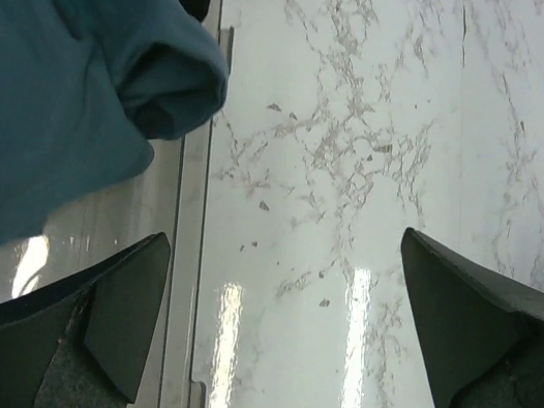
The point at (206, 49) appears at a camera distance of 18.3 centimetres.
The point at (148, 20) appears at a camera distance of 17.7 centimetres.
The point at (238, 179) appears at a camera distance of 34.8 centimetres.
